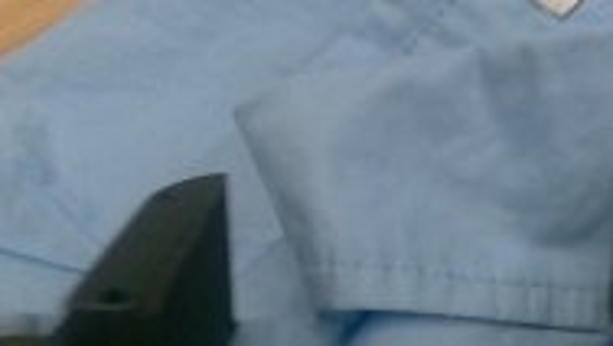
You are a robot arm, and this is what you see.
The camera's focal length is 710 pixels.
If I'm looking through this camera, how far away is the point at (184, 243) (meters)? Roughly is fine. 0.08 m, roughly.
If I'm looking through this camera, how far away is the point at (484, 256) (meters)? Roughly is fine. 0.10 m, roughly.
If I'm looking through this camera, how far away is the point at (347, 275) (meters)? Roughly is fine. 0.10 m, roughly.
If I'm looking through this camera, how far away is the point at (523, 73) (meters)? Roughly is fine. 0.10 m, roughly.
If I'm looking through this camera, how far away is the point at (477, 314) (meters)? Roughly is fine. 0.10 m, roughly.
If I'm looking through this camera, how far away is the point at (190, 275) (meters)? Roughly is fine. 0.08 m, roughly.
